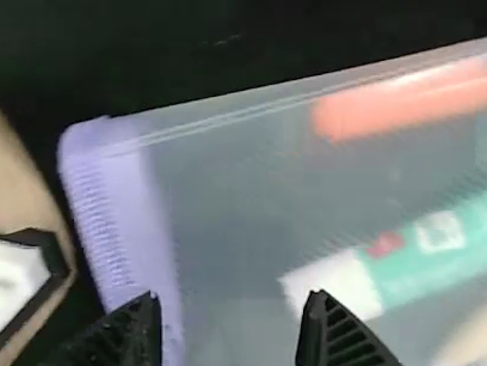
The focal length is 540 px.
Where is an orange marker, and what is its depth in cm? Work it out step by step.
Location: (463, 86)
Opposite edges: (399, 77), (410, 124)
Apparent size = √((410 − 399)² + (124 − 77)²) = 48 px
Physical size ≈ 1.3 cm
Distance from the camera = focal length × physical size / apparent size = 540 × 1.3 / 48 = 14.6 cm
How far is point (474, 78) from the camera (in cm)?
14.2
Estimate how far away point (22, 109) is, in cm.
14.9
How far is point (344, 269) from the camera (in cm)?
15.6
